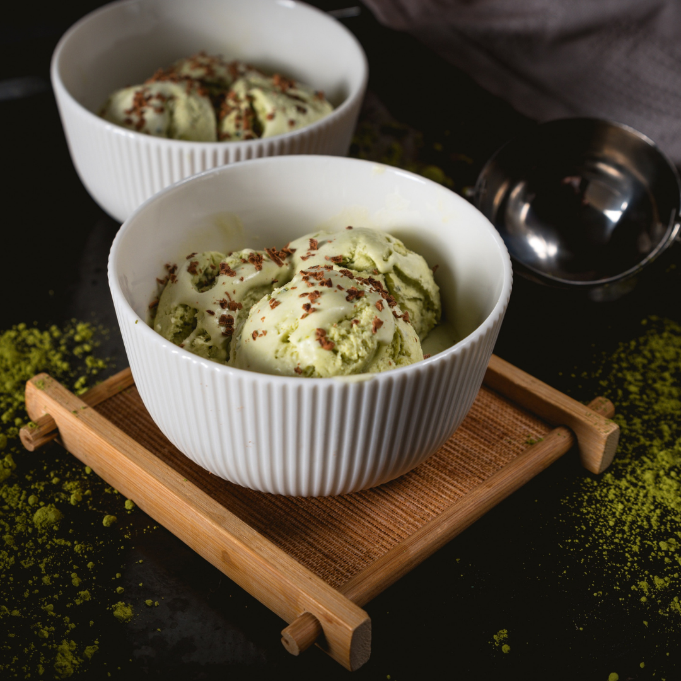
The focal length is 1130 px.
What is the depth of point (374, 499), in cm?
35.5
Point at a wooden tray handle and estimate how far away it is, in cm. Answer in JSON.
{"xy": [311, 624], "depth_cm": 31.4}
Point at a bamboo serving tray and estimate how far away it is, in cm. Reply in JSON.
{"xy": [326, 531], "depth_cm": 34.5}
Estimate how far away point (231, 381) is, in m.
0.31
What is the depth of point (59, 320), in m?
0.44
